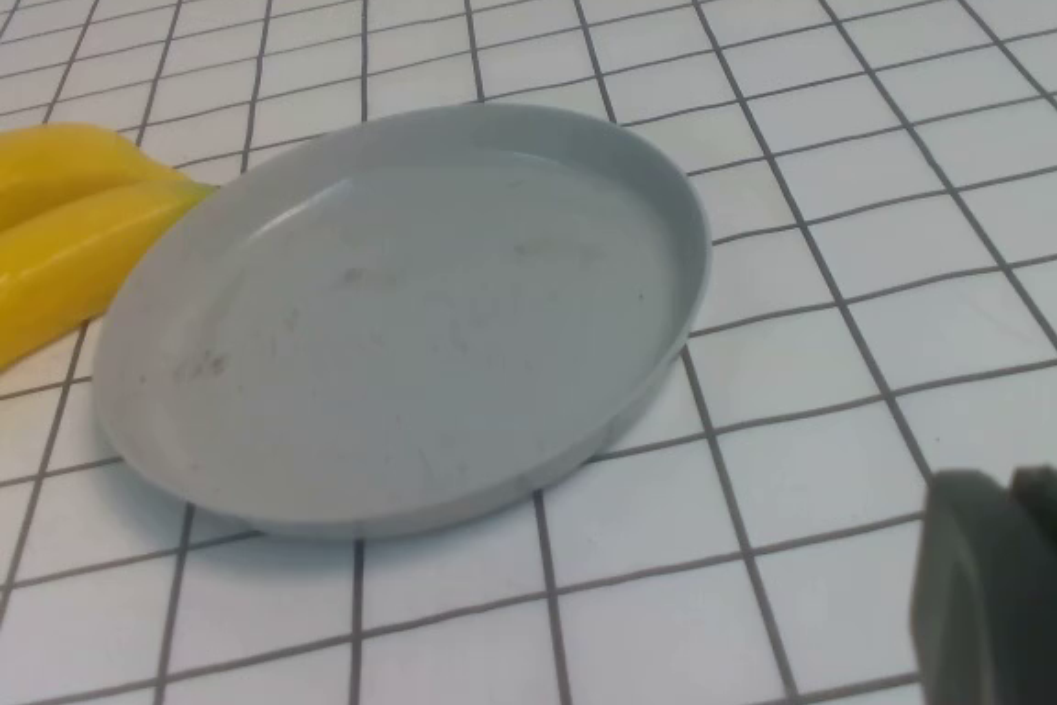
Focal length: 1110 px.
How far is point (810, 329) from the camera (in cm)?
32.7
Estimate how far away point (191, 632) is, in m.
0.28
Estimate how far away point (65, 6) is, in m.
0.61
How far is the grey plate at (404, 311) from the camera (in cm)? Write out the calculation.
Real size: about 18.8 cm
Edges: (96, 416), (708, 236)
Size in pixels = sqrt((708 - 96)^2 + (416 - 236)^2) = 638 px
Depth = focal length * real size / size in pixels = 1110 * 18.8 / 638 = 32.7 cm
